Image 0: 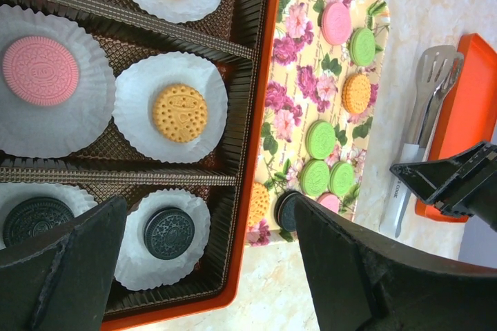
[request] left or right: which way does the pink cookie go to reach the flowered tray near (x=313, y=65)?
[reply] right
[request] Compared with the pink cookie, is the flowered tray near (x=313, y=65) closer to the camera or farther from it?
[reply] farther
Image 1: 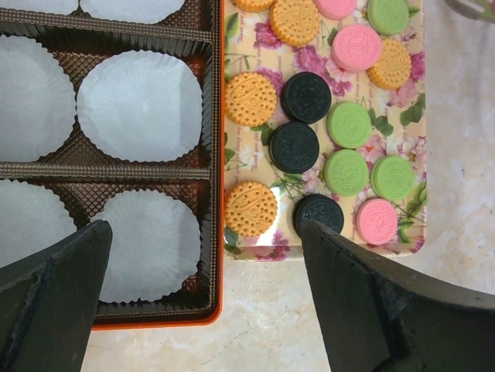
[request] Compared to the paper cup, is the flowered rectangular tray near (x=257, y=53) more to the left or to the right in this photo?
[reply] right
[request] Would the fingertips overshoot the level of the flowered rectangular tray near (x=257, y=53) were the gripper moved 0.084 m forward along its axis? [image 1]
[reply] no
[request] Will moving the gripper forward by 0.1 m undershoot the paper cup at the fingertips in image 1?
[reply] yes
